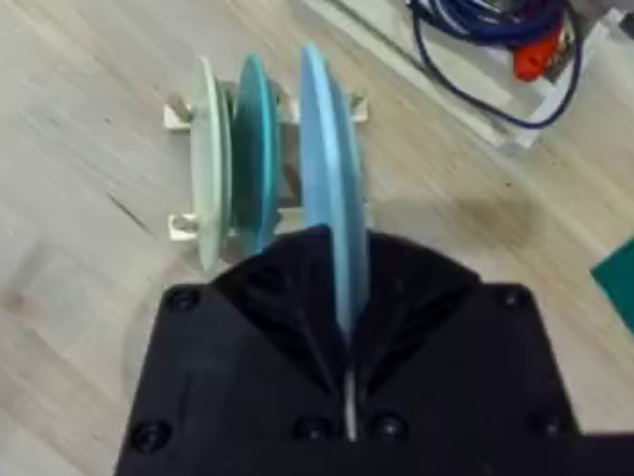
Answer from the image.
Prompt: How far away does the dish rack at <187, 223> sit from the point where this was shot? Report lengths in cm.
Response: ~40.4 cm

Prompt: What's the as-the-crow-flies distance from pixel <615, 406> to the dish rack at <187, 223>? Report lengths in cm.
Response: ~31.0 cm

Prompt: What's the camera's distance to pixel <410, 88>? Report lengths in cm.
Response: ~42.9 cm

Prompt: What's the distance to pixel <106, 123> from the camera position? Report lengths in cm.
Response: ~41.1 cm

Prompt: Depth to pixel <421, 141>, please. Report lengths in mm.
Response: ~430 mm

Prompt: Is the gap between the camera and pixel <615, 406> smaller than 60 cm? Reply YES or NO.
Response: YES

